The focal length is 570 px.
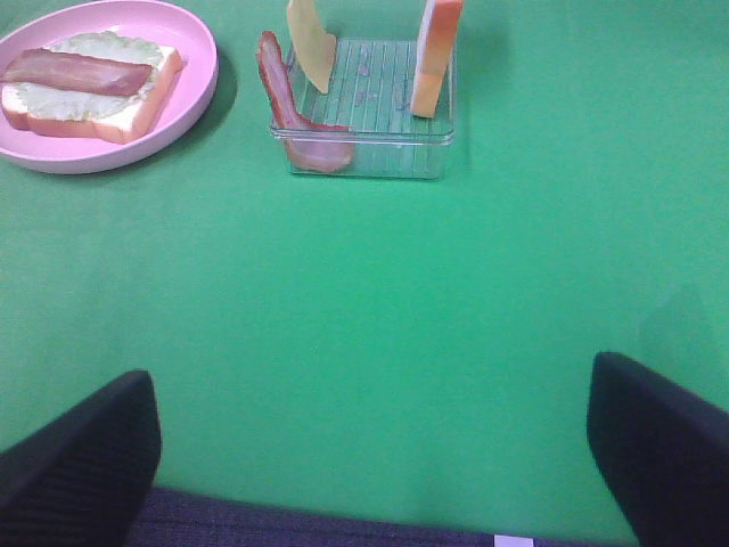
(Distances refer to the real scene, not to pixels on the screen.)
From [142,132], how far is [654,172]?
399 millimetres

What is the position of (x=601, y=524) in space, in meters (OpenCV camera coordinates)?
(0.123, 0.141, 0.298)

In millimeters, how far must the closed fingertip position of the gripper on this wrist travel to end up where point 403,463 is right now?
218

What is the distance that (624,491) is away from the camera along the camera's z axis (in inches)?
4.24

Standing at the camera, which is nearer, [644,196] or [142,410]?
[142,410]

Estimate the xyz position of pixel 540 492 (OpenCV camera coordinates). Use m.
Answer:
(0.094, 0.128, 0.308)

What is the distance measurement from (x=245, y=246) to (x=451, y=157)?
0.174 meters

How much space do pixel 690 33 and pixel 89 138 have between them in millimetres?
532

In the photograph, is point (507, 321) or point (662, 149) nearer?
point (507, 321)

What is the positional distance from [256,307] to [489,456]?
17.2cm

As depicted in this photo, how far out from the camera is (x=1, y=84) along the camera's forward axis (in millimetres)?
480

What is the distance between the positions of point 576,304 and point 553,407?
0.073 metres

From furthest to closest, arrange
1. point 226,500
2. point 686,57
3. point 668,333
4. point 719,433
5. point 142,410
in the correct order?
point 686,57
point 668,333
point 226,500
point 142,410
point 719,433

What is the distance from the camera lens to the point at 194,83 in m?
0.498

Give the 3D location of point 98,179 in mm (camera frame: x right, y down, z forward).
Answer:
(-208, -58, 449)

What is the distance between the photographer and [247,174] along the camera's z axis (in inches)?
17.56

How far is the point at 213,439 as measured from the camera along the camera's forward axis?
1.089 ft

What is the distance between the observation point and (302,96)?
1.594 ft

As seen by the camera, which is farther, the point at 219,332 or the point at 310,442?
the point at 219,332

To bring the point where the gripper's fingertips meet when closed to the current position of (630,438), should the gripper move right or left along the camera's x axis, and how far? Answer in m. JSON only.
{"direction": "right", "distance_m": 0.048}

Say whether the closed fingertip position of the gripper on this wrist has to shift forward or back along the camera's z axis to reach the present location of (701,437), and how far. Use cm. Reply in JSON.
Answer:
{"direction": "back", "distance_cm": 3.6}

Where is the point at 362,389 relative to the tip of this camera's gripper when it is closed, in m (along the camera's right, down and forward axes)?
(-0.001, 0.051, 0.224)

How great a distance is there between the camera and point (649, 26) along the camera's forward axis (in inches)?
20.80

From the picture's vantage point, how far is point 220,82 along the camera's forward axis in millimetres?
509

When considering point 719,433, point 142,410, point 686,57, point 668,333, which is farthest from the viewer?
point 686,57

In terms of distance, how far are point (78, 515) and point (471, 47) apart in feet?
1.676

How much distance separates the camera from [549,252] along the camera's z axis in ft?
1.292
